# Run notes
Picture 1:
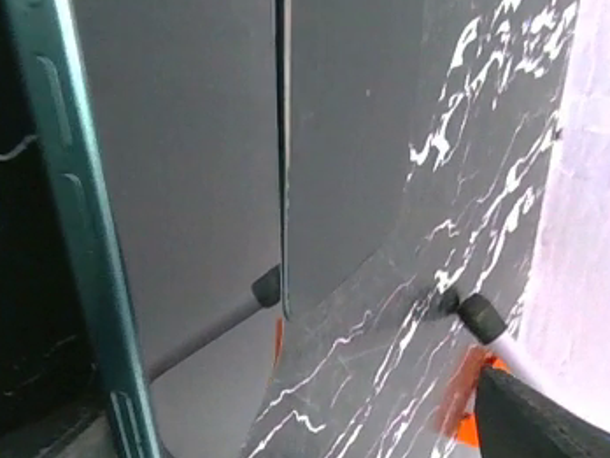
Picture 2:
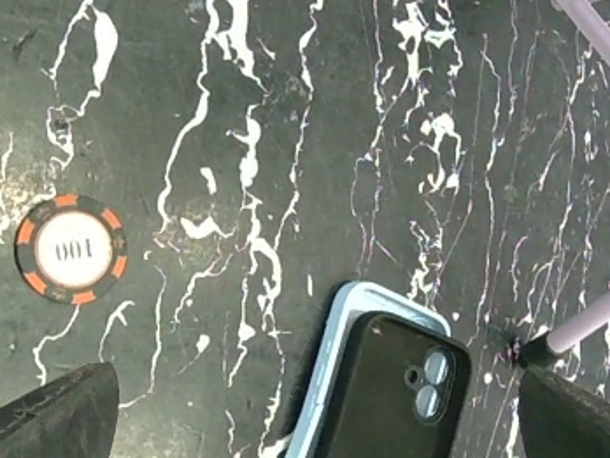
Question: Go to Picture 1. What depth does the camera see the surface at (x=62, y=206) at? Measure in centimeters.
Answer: 9.4 centimetres

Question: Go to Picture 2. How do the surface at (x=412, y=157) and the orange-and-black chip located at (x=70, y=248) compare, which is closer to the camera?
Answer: The orange-and-black chip located at (x=70, y=248)

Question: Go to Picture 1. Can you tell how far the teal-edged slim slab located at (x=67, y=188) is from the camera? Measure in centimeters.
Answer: 9.2 centimetres

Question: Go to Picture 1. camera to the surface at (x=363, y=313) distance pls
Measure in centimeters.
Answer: 25.2 centimetres

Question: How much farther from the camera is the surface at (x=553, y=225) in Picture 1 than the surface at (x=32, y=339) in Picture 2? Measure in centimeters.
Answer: 27.7 centimetres

